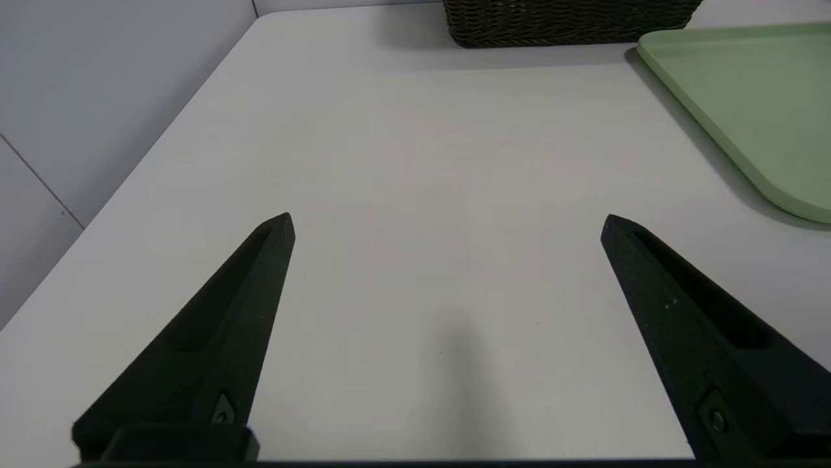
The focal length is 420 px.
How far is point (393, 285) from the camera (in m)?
0.227
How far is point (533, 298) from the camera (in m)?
0.214
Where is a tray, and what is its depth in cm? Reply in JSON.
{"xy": [745, 75], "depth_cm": 35.4}
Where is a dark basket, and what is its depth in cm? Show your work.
Location: (491, 23)
Endpoints: (448, 23), (686, 23)
Apparent span = 686 − 448 = 238 px
Real span ≈ 23.4 cm
Depth = focal length × real span ÷ apparent span = 420 × 23.4 ÷ 238 = 41.3 cm
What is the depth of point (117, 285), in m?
0.239
